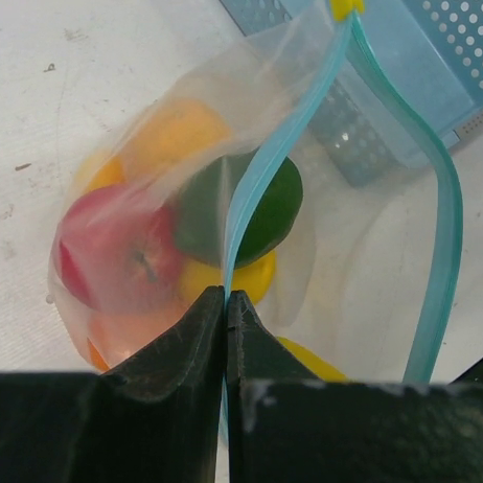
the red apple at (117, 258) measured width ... 0.067 m
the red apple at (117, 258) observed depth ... 0.252 m
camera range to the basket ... 0.477 m
